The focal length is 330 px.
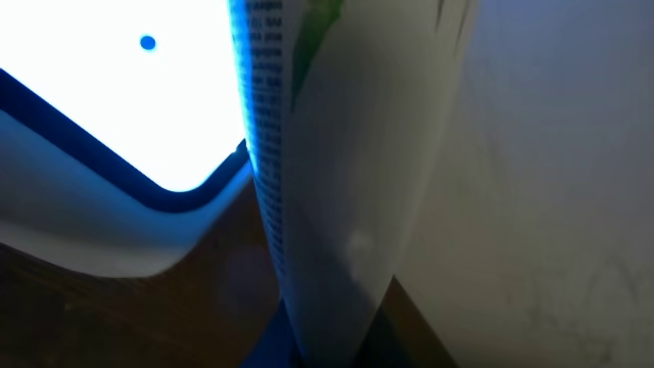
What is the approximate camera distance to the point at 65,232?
0.09 meters

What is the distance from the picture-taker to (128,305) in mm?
147

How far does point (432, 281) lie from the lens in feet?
1.08

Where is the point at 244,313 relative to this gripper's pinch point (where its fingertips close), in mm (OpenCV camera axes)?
(-48, 44, 106)

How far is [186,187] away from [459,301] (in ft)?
1.05

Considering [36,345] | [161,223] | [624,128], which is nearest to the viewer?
[161,223]

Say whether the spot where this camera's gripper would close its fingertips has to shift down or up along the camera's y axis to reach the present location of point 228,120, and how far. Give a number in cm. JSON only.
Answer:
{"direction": "up", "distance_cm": 5.5}

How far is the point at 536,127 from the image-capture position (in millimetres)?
162

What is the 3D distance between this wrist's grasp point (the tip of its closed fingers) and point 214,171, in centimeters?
5.2

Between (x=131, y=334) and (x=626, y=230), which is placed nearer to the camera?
(x=131, y=334)

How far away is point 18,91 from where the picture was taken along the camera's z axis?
0.07 m

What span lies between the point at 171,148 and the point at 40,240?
0.142 feet

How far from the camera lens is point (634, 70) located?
129mm

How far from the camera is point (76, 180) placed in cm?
7.9

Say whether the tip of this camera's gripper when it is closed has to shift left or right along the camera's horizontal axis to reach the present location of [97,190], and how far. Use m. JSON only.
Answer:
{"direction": "left", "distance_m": 0.057}

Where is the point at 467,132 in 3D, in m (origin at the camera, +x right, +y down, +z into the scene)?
(0.078, -0.027, 0.180)

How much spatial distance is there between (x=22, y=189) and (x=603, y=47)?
0.632ft

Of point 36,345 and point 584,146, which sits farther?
point 584,146

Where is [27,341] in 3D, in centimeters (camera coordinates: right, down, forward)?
(-10.8, 5.8, 11.9)

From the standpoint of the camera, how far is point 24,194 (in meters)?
0.08

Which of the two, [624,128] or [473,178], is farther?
[473,178]

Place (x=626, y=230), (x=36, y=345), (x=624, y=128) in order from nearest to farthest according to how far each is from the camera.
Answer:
(x=36, y=345)
(x=624, y=128)
(x=626, y=230)

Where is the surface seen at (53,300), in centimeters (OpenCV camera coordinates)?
(-10.3, 4.5, 12.5)

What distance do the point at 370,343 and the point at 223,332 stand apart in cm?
15.3

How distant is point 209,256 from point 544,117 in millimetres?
183

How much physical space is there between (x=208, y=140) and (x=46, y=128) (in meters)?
0.04

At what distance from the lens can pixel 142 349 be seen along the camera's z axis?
0.499ft
